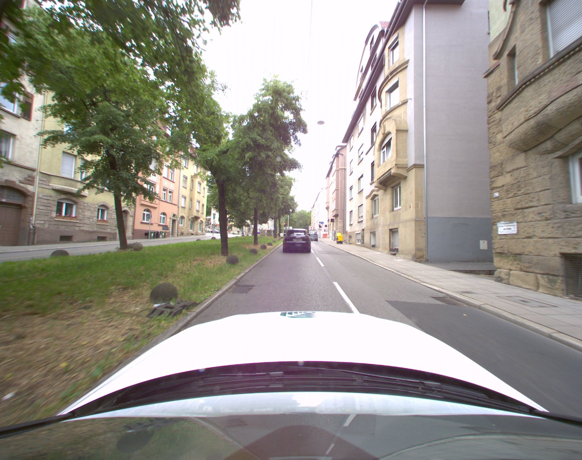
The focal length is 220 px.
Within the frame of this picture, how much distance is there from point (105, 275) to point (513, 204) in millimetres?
11204

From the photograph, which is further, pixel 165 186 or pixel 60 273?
pixel 165 186

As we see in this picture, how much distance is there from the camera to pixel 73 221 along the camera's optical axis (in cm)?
1773

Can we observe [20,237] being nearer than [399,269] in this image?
No

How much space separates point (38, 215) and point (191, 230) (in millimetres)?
22341

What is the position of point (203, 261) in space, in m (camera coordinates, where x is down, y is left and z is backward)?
(1.24, 3.48, -8.26)

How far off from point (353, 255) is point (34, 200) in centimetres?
2259

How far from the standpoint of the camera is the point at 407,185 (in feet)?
43.2

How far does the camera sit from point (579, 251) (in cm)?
497

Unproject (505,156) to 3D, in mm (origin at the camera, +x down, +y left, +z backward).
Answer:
(-2245, -6608, -6848)

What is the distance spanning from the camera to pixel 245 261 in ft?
31.0

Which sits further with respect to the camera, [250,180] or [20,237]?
[20,237]

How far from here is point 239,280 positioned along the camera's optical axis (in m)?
6.61

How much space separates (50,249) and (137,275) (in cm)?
1451

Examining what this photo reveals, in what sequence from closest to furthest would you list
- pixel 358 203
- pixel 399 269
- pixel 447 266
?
1. pixel 399 269
2. pixel 447 266
3. pixel 358 203

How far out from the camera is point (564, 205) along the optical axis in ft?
17.3

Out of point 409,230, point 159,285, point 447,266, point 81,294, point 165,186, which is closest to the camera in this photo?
point 81,294

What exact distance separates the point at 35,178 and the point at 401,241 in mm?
25096

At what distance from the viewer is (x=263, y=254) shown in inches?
501

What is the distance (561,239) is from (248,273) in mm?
8535

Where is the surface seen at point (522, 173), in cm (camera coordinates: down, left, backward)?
(-157, -655, -628)

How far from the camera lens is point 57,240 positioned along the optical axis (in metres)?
16.6

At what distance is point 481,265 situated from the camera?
1048cm
